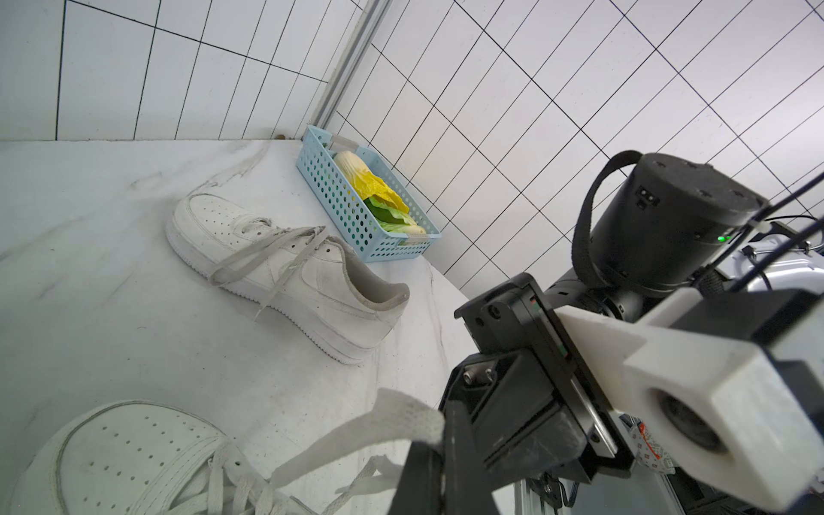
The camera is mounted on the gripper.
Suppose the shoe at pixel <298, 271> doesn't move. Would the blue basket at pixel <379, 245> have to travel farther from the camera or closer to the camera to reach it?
Closer.

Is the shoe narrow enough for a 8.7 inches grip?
Yes.

